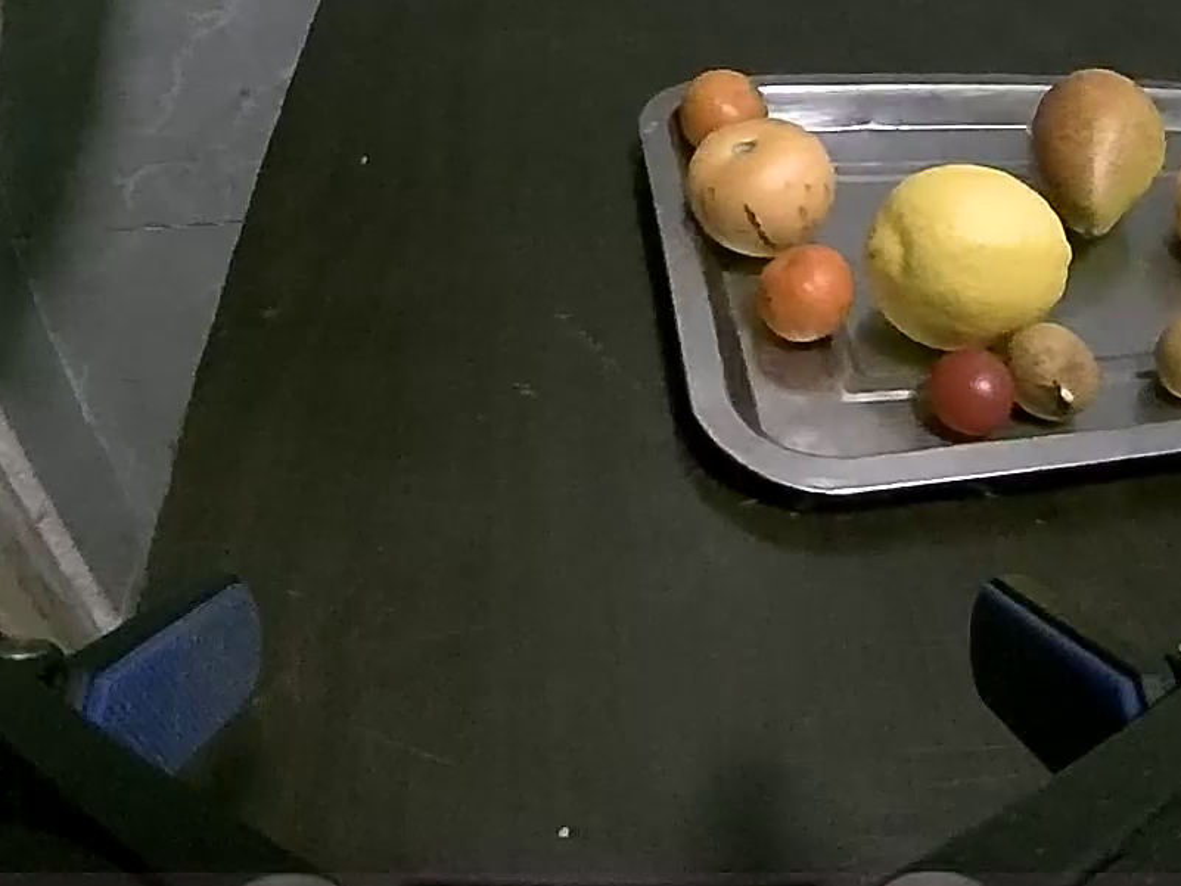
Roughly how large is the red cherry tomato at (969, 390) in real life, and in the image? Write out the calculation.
True span ≈ 2.5 cm
Edge pixels: (969, 350), (969, 441)
Apparent span = 441 - 350 = 91 px
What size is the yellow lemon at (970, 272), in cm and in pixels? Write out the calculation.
True span ≈ 5.3 cm
Edge pixels: (953, 164), (982, 346)
Apparent span = √((982 - 953)² + (346 - 164)²) = 184 px
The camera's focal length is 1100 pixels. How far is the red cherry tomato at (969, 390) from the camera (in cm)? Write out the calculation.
Distance from the camera = focal length × true span / apparent span = 1100 × 2.5 / 91 = 30.2 cm
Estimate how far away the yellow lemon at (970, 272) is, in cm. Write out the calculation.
Distance from the camera = focal length × true span / apparent span = 1100 × 5.3 / 184 = 31.7 cm
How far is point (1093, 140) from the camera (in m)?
0.347
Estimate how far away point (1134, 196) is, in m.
0.354
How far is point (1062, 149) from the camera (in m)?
0.352
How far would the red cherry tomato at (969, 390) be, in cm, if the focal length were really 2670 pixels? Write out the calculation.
Distance from the camera = focal length × true span / apparent span = 2670 × 2.5 / 91 = 73.4 cm
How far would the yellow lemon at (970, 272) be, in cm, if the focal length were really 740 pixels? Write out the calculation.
Distance from the camera = focal length × true span / apparent span = 740 × 5.3 / 184 = 21.3 cm
